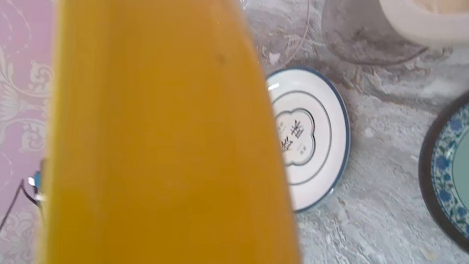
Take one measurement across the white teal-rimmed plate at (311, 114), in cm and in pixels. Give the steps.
Real size ~ 15.3 cm
Opposite edges: (300, 69), (327, 195)
Size in pixels = sqrt((327 - 300)**2 + (195 - 69)**2) = 129 px
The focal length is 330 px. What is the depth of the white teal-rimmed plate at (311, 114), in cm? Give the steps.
Distance = focal length * real size / size in pixels = 330 * 15.3 / 129 = 39.1 cm
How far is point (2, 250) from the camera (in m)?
0.703
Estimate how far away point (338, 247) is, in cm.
39.3
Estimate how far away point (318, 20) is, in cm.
44.1
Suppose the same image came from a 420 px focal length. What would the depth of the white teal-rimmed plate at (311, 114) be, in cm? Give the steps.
Distance = focal length * real size / size in pixels = 420 * 15.3 / 129 = 49.8 cm
